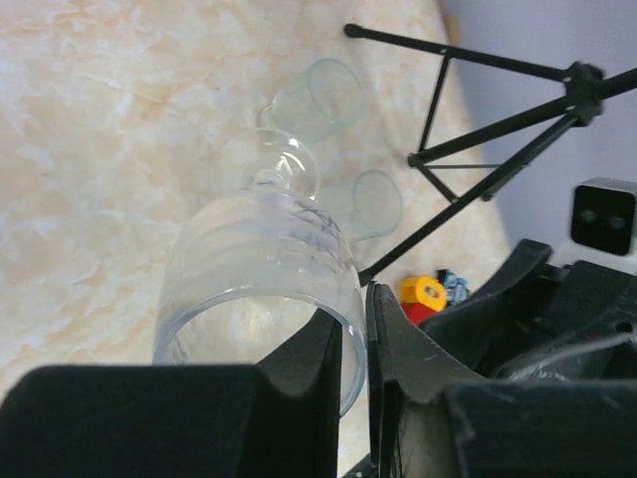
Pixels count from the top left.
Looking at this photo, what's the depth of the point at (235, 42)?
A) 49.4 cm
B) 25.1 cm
A
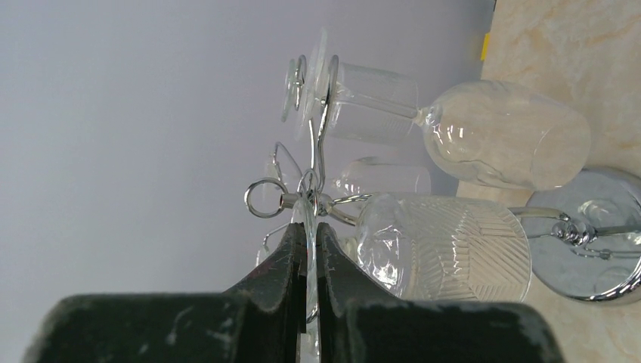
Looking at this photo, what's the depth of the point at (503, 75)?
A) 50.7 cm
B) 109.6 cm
A
